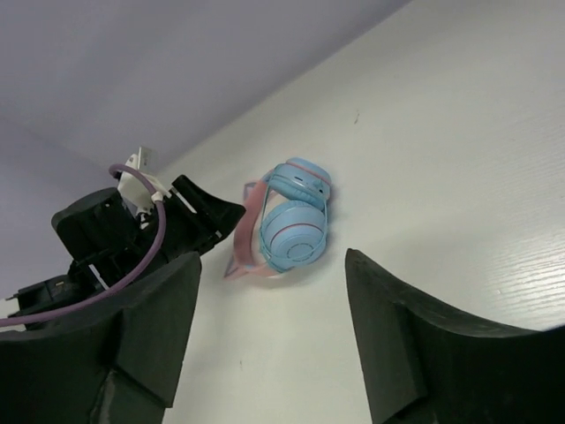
Input: What is the depth separation between the point at (x=63, y=336) and the point at (x=259, y=88), the farther of the two in cm? A rough figure will do.
Output: 66
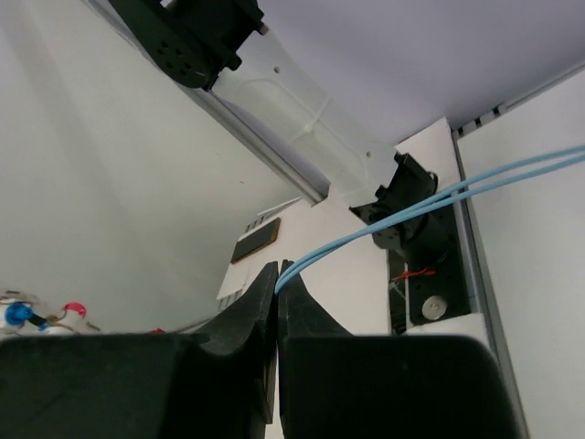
Input: What is the depth separation between the point at (x=454, y=91) and the point at (x=26, y=268), the farther of the two in cm? A rough figure will do.
Output: 68
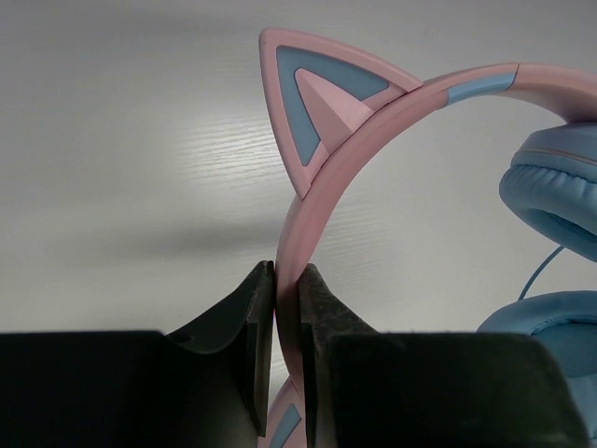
Input: What is the depth separation between the point at (x=236, y=144) and the point at (x=473, y=108), the farther of the two in cm? A rough figure will do.
Output: 8
